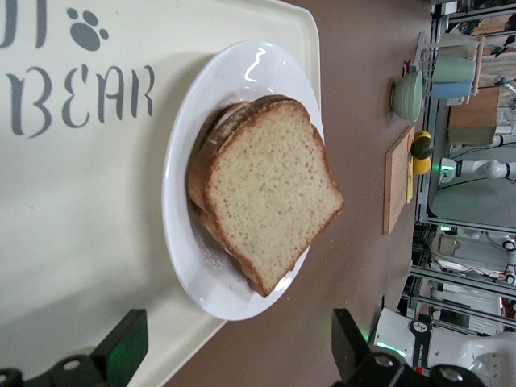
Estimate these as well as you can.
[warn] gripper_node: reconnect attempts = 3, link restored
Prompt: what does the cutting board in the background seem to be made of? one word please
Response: wood

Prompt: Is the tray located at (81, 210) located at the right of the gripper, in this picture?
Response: nope

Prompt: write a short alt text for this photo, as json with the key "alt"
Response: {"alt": "bread on a white plate at the edge of a cream tray, with robot arms in the background"}

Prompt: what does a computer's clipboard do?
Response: it temporarily holds whatever you copy or cut so you can paste it somewhere else.

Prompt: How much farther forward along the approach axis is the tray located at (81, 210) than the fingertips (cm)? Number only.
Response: 0.7

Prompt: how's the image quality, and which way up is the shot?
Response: fairly clear, but turned sideways

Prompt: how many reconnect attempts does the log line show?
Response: it shows 3 reconnect attempts.

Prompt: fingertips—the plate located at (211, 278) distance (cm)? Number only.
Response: 6.7

